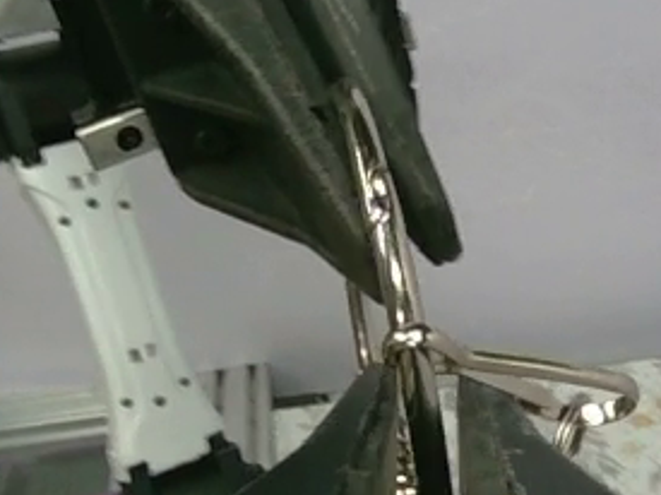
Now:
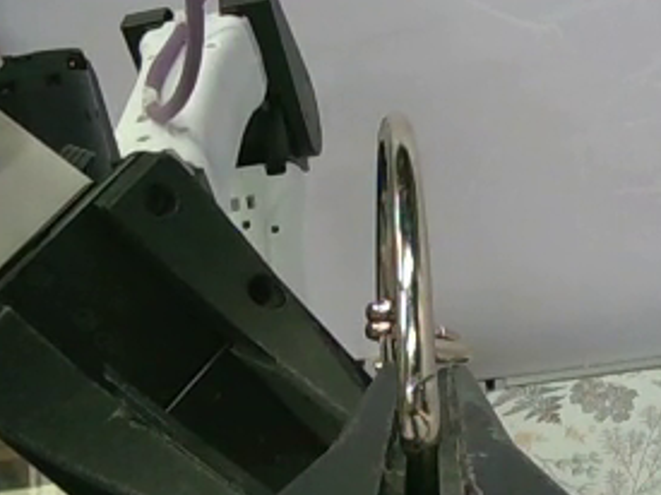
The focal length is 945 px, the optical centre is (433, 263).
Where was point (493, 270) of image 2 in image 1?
hidden
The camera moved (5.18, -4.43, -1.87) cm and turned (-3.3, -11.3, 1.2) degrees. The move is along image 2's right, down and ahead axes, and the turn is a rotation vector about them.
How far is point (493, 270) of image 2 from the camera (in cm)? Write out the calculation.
In image 1: hidden, so can't triangulate
Estimated depth ~ 89.6 cm
